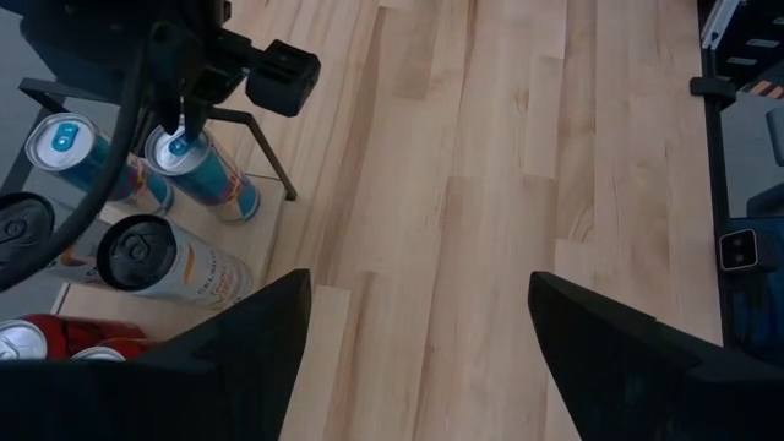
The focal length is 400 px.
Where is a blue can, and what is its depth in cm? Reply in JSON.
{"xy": [194, 163], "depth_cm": 31.1}
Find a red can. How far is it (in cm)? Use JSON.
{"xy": [44, 336], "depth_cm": 28.2}
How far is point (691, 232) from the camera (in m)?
0.49
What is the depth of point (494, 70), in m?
0.56
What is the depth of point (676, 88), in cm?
55.8
